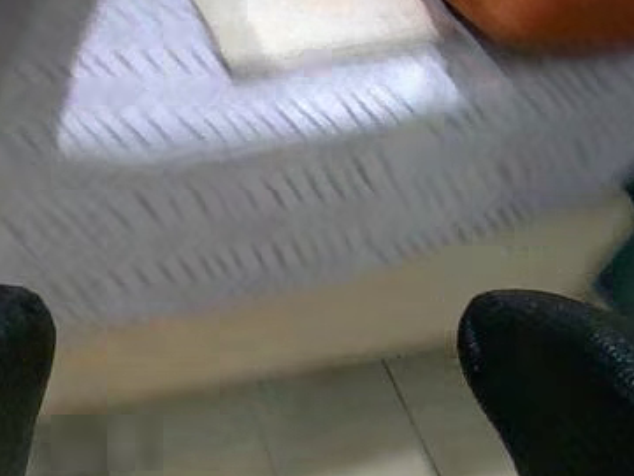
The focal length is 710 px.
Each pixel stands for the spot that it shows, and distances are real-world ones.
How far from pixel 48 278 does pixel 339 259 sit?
25.0cm

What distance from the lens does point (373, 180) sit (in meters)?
0.593

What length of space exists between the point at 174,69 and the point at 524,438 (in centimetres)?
52.1

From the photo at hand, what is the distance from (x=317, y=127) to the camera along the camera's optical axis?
566mm

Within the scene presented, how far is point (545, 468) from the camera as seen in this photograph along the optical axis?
88 millimetres

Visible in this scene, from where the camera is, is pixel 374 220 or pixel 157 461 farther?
pixel 157 461

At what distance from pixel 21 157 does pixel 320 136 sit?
22.4 centimetres

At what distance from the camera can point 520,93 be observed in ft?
2.046

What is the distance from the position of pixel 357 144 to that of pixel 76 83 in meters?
0.220

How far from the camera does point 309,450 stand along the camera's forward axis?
2.782ft

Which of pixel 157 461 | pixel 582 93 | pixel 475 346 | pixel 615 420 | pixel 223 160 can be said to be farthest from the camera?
pixel 157 461

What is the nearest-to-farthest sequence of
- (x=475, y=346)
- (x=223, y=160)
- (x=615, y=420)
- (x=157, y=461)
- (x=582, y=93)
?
(x=615, y=420)
(x=475, y=346)
(x=223, y=160)
(x=582, y=93)
(x=157, y=461)

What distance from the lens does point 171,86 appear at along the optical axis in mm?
555

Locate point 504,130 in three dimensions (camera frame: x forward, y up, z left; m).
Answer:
(0.628, 0.089, -0.154)

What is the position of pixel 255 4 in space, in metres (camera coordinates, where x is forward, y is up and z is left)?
(0.664, 0.214, 0.058)

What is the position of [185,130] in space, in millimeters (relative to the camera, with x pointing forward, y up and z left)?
(530, 80, 99)

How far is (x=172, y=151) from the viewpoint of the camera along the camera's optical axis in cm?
51.8

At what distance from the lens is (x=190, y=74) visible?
57.1 cm

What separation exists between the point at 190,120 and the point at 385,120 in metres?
0.156

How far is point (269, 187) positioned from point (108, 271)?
0.142m

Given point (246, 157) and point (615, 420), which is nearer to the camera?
point (615, 420)

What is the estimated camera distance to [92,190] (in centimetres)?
50.2

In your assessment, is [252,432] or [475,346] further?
[252,432]
